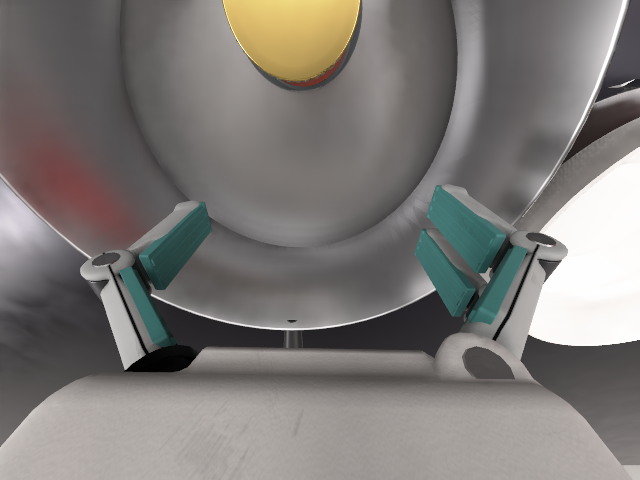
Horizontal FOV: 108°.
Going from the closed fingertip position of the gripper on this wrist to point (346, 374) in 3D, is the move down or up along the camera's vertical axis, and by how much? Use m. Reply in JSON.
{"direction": "down", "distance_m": 0.034}

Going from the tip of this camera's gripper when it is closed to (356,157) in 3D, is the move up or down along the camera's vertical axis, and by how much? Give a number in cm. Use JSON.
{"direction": "up", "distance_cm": 6.7}

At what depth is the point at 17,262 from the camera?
0.299 m

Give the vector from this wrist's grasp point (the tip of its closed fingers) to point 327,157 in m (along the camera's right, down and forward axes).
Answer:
(0.009, -0.067, 0.091)

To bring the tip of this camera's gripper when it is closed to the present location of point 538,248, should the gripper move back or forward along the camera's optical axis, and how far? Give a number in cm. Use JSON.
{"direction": "back", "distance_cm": 5.8}

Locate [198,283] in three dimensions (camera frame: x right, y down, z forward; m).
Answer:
(-0.106, 0.038, 0.203)

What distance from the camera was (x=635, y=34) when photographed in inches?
6.90

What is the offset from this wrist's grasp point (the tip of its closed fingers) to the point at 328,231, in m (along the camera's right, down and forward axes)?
(0.011, 0.002, 0.137)

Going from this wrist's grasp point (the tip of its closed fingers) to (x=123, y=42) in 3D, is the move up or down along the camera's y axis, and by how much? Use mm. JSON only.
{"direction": "up", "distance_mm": 137}

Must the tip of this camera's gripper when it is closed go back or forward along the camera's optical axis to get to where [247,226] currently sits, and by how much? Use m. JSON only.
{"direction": "forward", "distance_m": 0.133}

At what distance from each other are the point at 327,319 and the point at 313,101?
0.611 ft

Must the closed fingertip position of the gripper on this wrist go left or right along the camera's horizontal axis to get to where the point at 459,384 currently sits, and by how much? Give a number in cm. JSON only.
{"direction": "right", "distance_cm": 2.3}

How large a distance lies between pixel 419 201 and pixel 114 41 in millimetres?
276

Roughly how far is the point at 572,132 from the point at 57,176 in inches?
11.50

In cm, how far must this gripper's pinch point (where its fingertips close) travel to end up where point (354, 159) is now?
11.8

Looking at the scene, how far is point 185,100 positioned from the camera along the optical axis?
0.195 m

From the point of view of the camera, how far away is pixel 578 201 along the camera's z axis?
22.0 cm

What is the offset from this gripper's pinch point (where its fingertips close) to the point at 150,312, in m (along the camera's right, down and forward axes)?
(-0.045, 0.032, -0.066)

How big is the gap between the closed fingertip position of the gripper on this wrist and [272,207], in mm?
132

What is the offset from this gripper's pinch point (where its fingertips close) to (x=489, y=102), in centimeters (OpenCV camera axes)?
(11.8, -8.3, 2.9)
